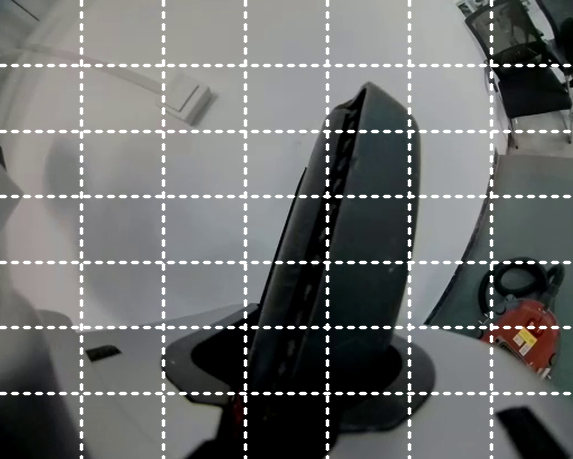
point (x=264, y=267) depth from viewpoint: 43.0 centimetres
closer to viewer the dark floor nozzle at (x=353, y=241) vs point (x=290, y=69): The dark floor nozzle at (x=353, y=241)
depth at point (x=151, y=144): 31.0 centimetres
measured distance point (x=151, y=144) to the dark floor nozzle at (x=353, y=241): 46.2 centimetres
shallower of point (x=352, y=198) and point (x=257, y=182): Point (x=352, y=198)
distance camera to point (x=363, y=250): 5.9 centimetres
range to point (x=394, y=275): 6.0 centimetres
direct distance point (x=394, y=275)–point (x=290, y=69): 48.7 centimetres
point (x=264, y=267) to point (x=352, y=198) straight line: 39.4 centimetres
